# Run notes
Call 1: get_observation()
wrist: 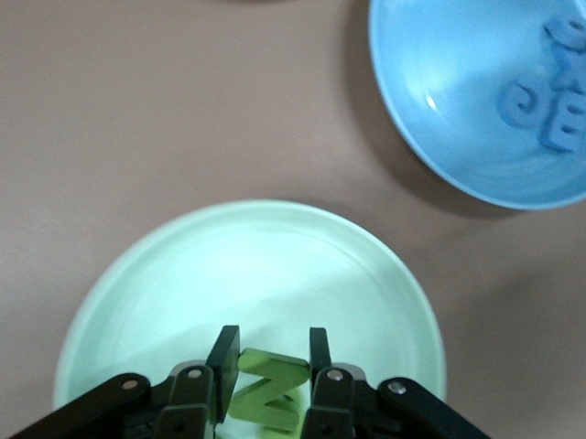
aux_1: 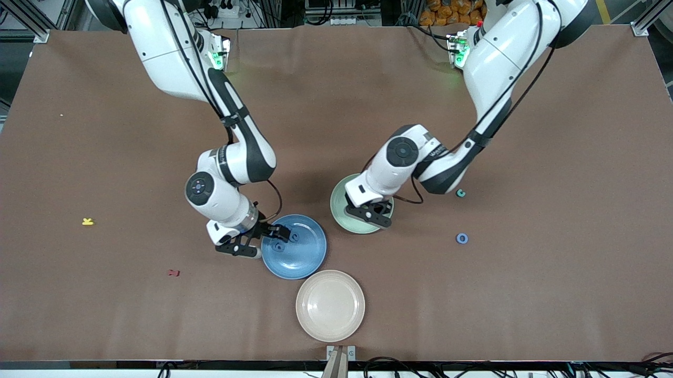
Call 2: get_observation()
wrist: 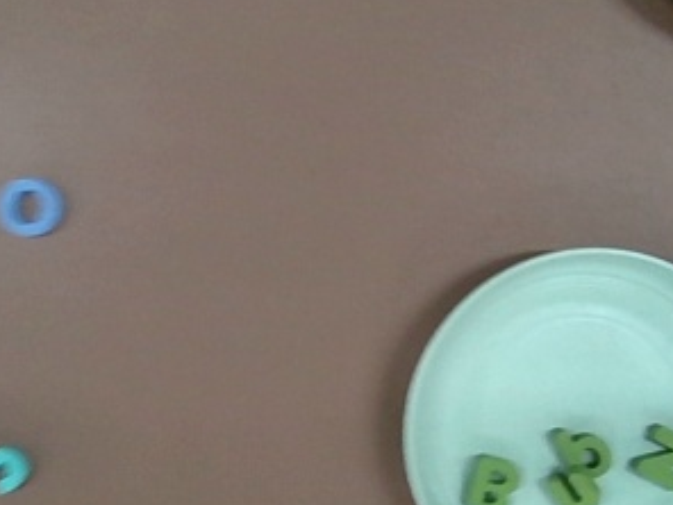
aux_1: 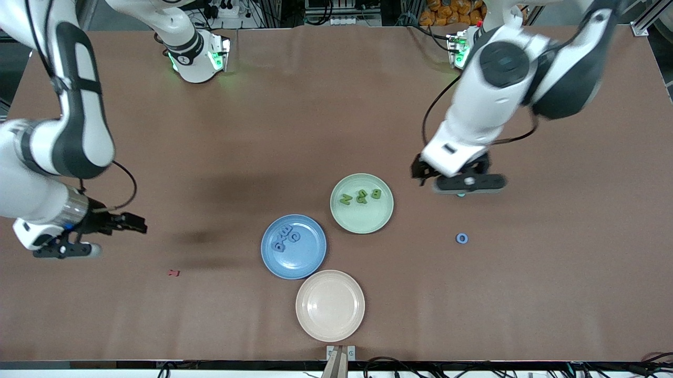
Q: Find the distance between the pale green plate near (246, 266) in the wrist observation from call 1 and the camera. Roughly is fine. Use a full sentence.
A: The camera is 8 inches from the pale green plate near (246, 266) in the wrist observation from call 1.
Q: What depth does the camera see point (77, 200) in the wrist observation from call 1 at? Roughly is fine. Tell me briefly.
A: It's 8 inches away.
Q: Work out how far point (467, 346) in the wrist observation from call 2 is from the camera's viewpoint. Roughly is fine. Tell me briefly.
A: It's 19 inches away.
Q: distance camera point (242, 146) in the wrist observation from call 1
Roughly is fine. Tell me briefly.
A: 8 inches.
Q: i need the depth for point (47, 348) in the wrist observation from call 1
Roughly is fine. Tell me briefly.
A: It's roughly 8 inches from the lens.
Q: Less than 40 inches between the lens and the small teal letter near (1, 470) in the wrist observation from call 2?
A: Yes
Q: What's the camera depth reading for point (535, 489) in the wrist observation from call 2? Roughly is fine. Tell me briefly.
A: Depth: 19 inches.
